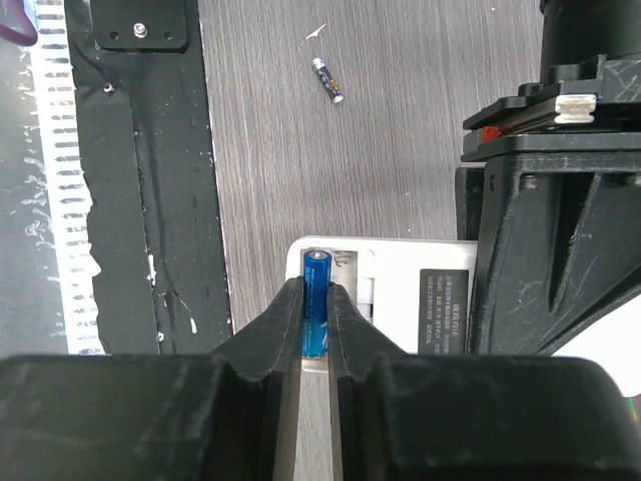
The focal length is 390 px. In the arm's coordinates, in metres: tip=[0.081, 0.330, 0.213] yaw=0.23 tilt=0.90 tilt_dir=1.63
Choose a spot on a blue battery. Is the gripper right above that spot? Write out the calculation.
Blue battery: at (316, 311)
Where the gripper would land: (314, 287)
Gap right in the image ≈ -0.002 m
Gap up in the image ≈ -0.007 m
Image right, in the arm's axes = (cos(yaw), sin(yaw)) = (cos(0.23), sin(0.23)) = (0.974, 0.228)
Image up, in the arm's axes = (-sin(yaw), cos(yaw)) = (-0.228, 0.974)
Move = gap right × image right + gap up × image up = -0.002 × (0.974, 0.228) + (-0.007) × (-0.228, 0.974) = (0.000, -0.007) m
New position = tip + move = (0.081, 0.330) + (0.000, -0.007) = (0.081, 0.323) m
Length of the move = √(0.000² + (-0.007)²) = 0.007 m
Lined up (within 0.02 m)? 0.007 < 0.02, so yes
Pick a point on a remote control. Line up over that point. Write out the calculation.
Remote control: at (401, 291)
Where the gripper would land: (314, 287)
Gap right in the image ≈ 0.029 m
Gap up in the image ≈ -0.001 m
Image right, in the arm's axes = (cos(yaw), sin(yaw)) = (cos(0.23), sin(0.23)) = (0.974, 0.228)
Image up, in the arm's axes = (-sin(yaw), cos(yaw)) = (-0.228, 0.974)
Move = gap right × image right + gap up × image up = 0.029 × (0.974, 0.228) + (-0.001) × (-0.228, 0.974) = (0.028, 0.006) m
New position = tip + move = (0.081, 0.330) + (0.028, 0.006) = (0.109, 0.336) m
Length of the move = √(0.028² + 0.006²) = 0.029 m
Lined up before moving (within 0.02 m)? 0.029 ≥ 0.02, so no
